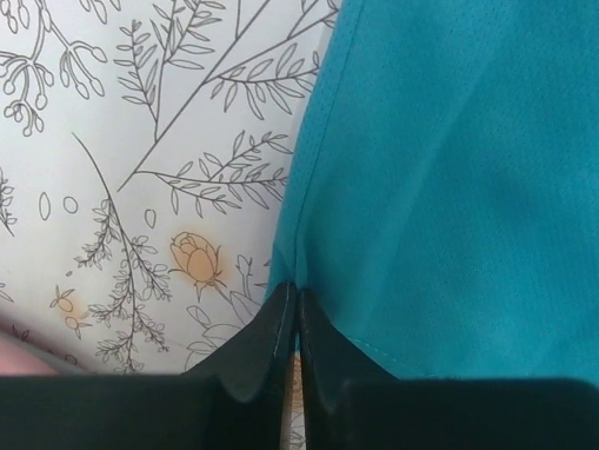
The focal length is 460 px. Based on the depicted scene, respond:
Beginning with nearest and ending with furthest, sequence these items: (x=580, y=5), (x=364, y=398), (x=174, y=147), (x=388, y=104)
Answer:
(x=364, y=398) → (x=580, y=5) → (x=388, y=104) → (x=174, y=147)

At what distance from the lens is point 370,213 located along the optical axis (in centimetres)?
13.2

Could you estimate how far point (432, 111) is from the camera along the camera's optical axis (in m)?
0.115

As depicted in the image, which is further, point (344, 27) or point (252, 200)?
point (252, 200)

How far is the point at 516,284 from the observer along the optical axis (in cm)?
12.8

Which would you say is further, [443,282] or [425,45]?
[443,282]

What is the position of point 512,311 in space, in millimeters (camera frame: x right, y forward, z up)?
(62, 133, -25)

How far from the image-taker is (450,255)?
130 mm

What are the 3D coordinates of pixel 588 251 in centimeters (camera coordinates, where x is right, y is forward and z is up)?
(7.5, 11.8, -0.7)

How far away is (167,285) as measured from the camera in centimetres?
16.4

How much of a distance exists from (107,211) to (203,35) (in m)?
0.069

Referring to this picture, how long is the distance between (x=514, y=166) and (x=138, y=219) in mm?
115

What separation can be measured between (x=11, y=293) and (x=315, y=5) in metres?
0.165

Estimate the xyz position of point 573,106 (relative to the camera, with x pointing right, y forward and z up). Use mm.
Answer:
(62, 105, 27)

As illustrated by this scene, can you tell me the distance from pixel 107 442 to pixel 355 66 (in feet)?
0.341

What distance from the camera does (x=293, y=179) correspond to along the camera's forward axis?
13.2 centimetres

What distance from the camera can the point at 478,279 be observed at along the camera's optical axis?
131mm

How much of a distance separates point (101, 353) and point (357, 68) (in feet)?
0.505

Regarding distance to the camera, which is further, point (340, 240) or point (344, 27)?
point (340, 240)

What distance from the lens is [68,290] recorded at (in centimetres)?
17.8

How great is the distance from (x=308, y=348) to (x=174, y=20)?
3.55 inches

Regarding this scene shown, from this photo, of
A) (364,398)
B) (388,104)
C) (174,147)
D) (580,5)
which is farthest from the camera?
(174,147)

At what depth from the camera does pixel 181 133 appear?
136 millimetres
